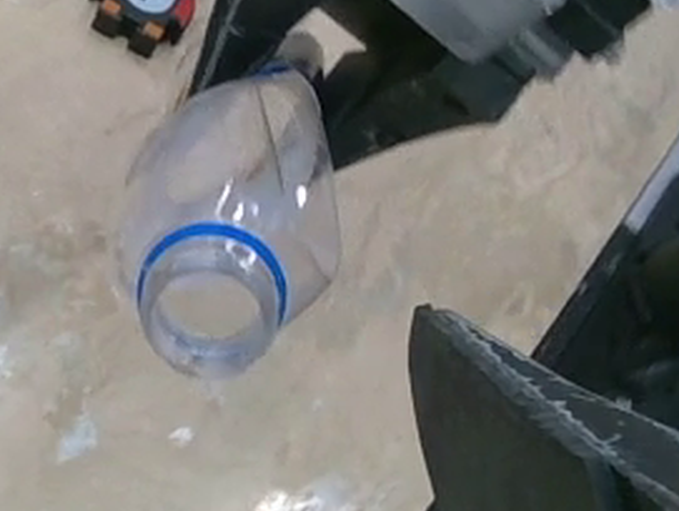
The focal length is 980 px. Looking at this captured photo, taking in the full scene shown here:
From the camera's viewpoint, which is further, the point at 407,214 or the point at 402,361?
the point at 407,214

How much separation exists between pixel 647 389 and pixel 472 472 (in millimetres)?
447

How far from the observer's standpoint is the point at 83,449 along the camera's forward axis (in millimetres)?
417

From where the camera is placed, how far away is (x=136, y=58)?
502 millimetres

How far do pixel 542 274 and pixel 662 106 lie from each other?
0.177 metres

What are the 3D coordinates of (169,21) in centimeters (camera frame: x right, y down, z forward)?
(-8.9, -12.2, 49.7)

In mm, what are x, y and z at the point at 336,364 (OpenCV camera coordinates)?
(-3, 52, 489)

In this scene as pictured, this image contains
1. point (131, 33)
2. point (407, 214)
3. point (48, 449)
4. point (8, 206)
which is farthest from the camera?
point (407, 214)

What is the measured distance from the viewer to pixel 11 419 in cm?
40.8

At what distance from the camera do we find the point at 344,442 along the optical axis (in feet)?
1.563

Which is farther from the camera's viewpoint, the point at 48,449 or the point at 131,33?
the point at 131,33

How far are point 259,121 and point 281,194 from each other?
0.021 meters

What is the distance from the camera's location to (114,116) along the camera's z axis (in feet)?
1.584

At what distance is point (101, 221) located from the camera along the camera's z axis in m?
0.459

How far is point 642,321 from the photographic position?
1.844 ft

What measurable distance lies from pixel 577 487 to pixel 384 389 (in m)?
0.406

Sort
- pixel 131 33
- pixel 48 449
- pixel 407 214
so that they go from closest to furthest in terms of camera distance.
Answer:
1. pixel 48 449
2. pixel 131 33
3. pixel 407 214

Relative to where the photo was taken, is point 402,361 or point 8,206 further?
point 402,361

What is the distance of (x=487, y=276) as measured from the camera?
1.812 feet

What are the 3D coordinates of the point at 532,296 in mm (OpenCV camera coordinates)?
(103, 21, 561)

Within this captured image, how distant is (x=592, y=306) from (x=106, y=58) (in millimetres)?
298

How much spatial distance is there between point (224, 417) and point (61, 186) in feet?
0.436

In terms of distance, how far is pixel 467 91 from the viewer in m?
0.249
